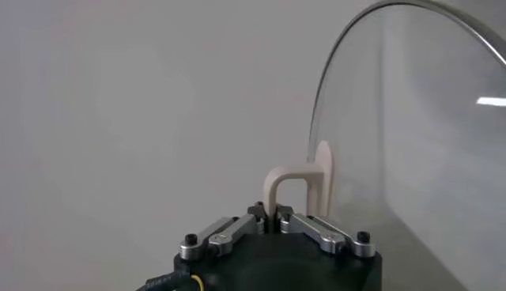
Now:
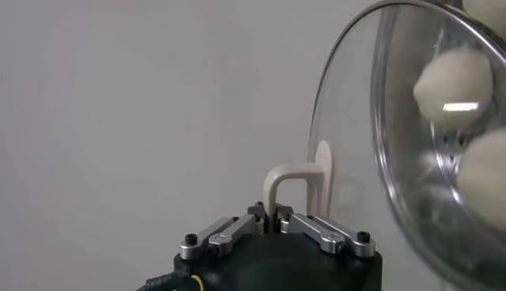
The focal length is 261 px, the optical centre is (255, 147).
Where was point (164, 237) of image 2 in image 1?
[91, 107]
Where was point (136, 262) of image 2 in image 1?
[68, 138]
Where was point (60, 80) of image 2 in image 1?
out of view
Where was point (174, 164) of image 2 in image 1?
[85, 22]
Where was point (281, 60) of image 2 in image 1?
out of view
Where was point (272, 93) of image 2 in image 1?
out of view
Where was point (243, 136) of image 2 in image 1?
out of view
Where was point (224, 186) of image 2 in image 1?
[143, 41]
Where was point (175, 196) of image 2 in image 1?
[93, 60]
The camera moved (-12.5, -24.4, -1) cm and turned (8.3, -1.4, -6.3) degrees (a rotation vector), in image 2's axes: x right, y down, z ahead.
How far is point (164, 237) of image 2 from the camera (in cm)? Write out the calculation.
Match in image 1: (91, 107)
Lens distortion: small
Without the rotation = (91, 107) rotated by (-8.3, 1.4, 6.3) degrees = (105, 129)
Disparity in y = 129 − 237 = -108 px
Pixels from centre = 129 − 147 = -18 px
Depth = (focal length × move down − pixels from centre × move ahead) / disparity = (261 × (-24.4) − (-18) × (-1)) / (-108) = (-6368.4 − 18) / (-108) = -6386.4 / (-108) = 59.1 cm
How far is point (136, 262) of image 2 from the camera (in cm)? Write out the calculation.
Match in image 1: (68, 138)
Lens distortion: small
Without the rotation = (68, 138) rotated by (-8.3, 1.4, 6.3) degrees = (78, 156)
Disparity in y = 156 − 262 = -106 px
Pixels from centre = 156 − 147 = 9 px
Depth = (focal length × move down − pixels from centre × move ahead) / disparity = (261 × (-24.4) − 9 × (-1)) / (-106) = (-6368.4 − (-9)) / (-106) = -6359.4 / (-106) = 60.0 cm
